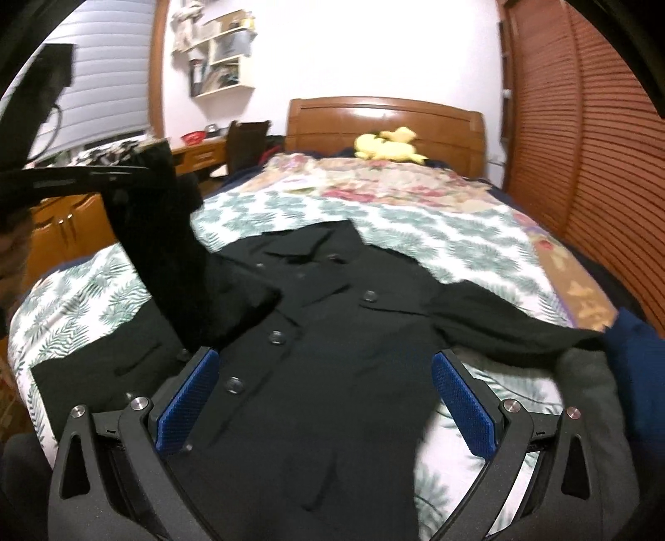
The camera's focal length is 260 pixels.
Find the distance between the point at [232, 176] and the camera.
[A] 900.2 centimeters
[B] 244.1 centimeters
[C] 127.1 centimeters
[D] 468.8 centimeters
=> [C] 127.1 centimeters
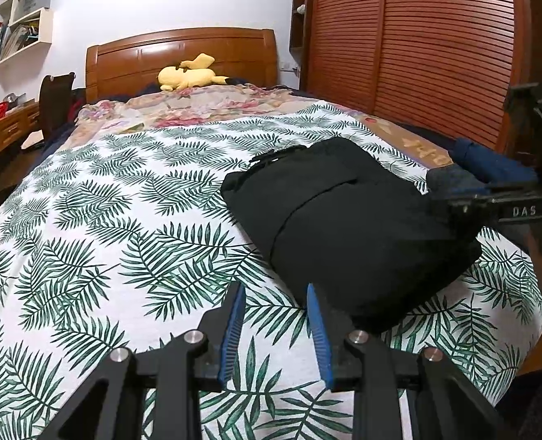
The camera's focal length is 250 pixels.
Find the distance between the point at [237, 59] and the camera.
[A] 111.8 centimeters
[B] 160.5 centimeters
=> [B] 160.5 centimeters
